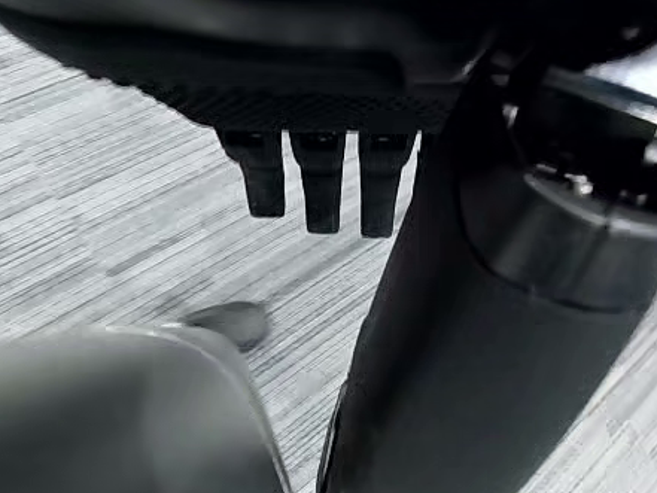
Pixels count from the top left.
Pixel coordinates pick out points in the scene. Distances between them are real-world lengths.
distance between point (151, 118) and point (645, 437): 0.862 meters.
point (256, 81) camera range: 0.061 meters.
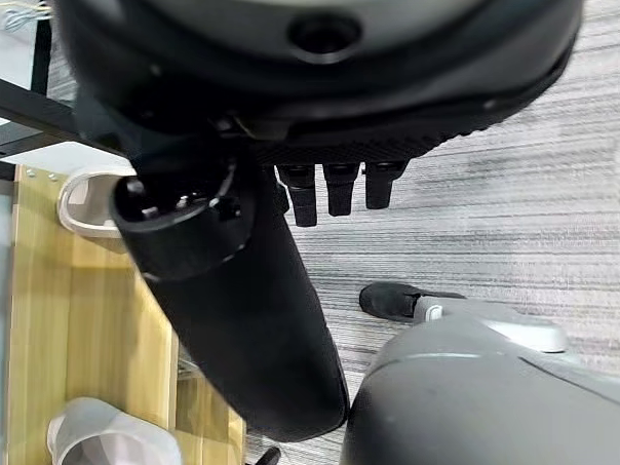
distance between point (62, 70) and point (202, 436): 1.054 meters.
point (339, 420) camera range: 0.097 meters.
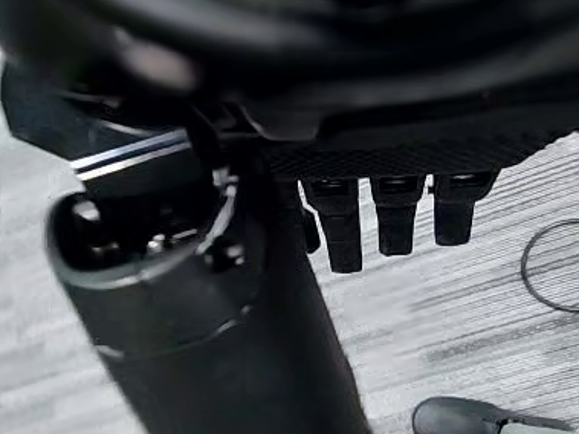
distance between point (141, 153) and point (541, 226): 0.631 meters.
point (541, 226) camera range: 0.587 meters.
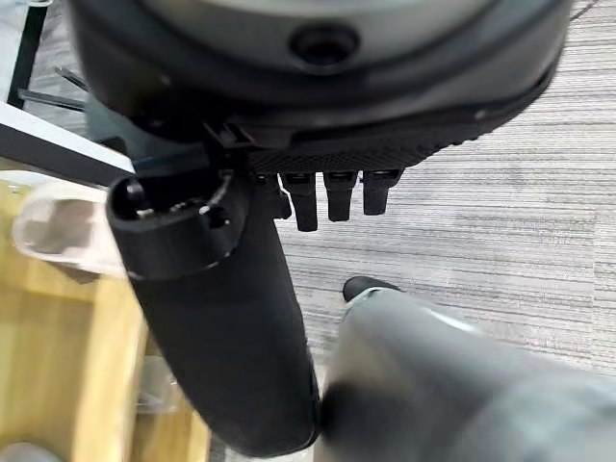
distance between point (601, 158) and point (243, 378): 0.642 meters.
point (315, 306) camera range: 0.546 meters.
